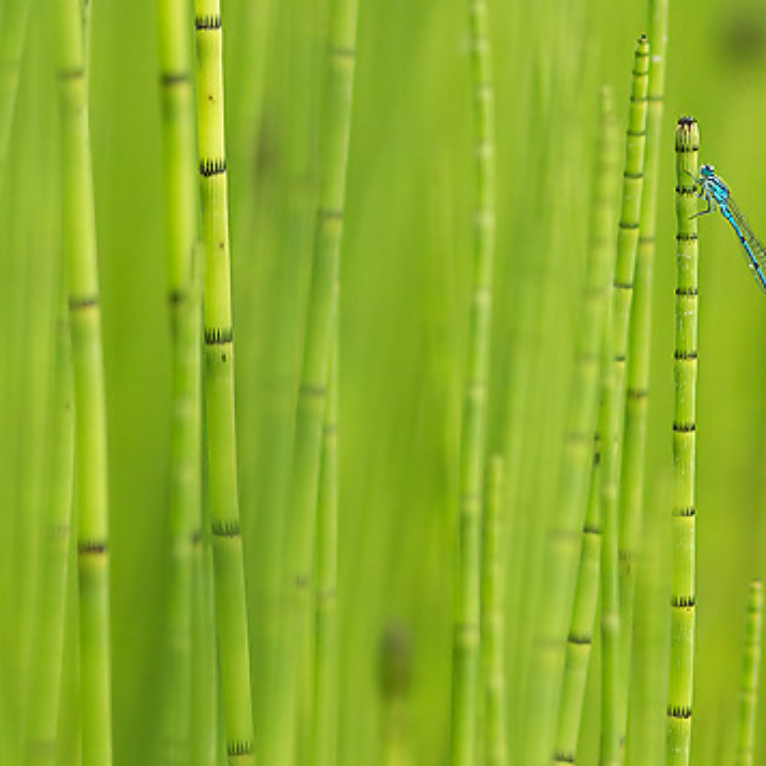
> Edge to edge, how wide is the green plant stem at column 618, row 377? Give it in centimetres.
0.4cm
